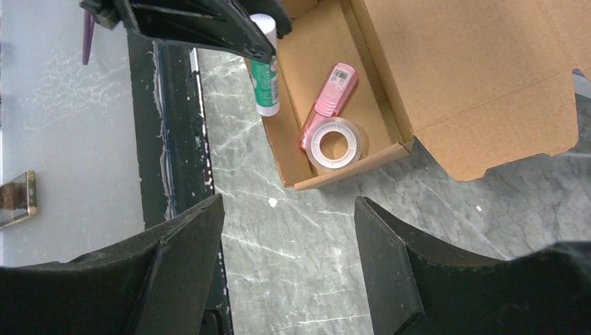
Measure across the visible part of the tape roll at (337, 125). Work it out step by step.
True span ≈ 5.0 cm
Edge pixels: (307, 155), (359, 131)
Span in the image = √((359 - 307)² + (155 - 131)²) = 57 px
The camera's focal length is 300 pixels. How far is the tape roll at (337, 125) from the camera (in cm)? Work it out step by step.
Distance = focal length · true span / span in the image = 300 · 5.0 / 57 = 26.3 cm
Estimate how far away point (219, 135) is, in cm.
34.6
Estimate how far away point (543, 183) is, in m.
0.21
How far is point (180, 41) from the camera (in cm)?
18.3
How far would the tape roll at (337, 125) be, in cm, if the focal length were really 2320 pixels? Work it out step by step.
Distance = focal length · true span / span in the image = 2320 · 5.0 / 57 = 203.5 cm
